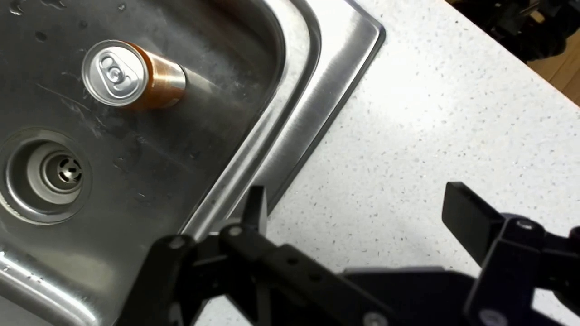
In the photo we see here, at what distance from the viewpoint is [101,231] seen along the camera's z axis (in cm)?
40.2

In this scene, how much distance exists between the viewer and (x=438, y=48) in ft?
0.866

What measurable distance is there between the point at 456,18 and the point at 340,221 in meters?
0.187

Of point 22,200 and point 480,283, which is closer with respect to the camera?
point 480,283

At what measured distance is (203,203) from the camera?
260 millimetres

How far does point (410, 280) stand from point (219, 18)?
13.39 inches

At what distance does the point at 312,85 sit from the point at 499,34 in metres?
0.243

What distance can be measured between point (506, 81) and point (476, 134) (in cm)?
4.8

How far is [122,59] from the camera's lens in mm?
273

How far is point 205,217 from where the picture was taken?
0.257 meters

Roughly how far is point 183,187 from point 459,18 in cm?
32.1

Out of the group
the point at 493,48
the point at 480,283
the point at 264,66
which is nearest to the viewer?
the point at 480,283

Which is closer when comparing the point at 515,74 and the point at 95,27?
the point at 515,74

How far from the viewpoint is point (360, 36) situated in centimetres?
25.8

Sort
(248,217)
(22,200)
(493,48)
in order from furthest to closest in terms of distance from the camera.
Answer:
(22,200) > (493,48) > (248,217)

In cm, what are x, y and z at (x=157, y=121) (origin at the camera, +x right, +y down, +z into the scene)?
(-15.4, -4.8, 38.0)

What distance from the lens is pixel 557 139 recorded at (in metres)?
0.278

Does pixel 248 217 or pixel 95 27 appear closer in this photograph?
pixel 248 217

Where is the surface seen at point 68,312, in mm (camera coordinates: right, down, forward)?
(-270, 180, 401)

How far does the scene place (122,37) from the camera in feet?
1.195

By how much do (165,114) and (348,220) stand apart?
0.240 metres

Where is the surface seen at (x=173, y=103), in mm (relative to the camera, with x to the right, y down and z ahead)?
(-130, -66, 365)

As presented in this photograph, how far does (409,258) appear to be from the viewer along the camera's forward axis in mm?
285
